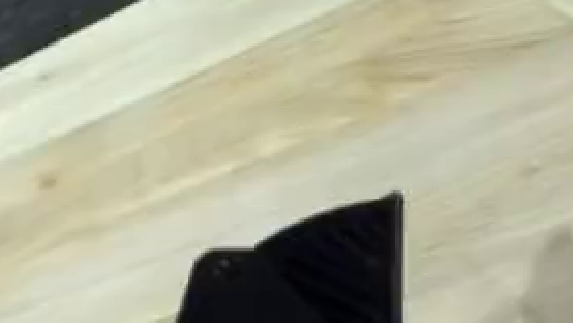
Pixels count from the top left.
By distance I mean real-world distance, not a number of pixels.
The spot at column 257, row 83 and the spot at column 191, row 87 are 2.4 inches apart.
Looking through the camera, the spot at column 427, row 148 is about 20.4 inches away.
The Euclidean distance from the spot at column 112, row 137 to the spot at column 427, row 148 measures 10.8 inches.
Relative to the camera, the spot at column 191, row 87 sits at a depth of 24.7 inches.
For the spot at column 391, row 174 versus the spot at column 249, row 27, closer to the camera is the spot at column 391, row 174.
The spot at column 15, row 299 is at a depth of 26.1 inches.
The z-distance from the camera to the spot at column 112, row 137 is 25.8 inches.
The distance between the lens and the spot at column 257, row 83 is 23.6 inches.
